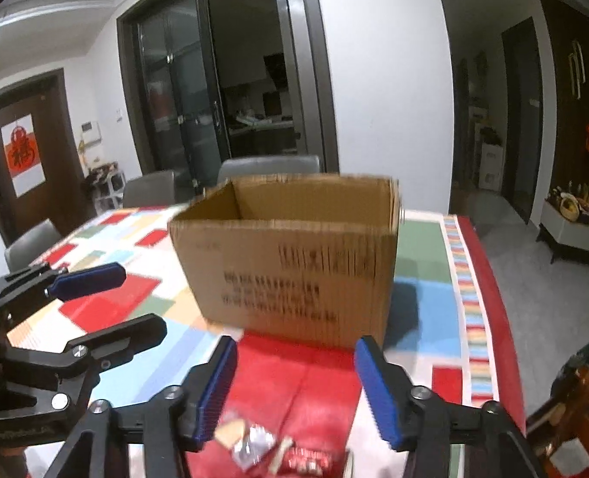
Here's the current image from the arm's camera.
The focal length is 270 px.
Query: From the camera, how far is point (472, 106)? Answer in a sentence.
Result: Measured from the camera, point (472, 106) is 273.0 cm away.
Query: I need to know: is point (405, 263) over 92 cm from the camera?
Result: nope
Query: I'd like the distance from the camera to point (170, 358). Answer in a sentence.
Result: The camera depth at point (170, 358) is 28.8 cm.
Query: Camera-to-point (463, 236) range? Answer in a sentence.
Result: The camera sees point (463, 236) at a depth of 45.8 cm.
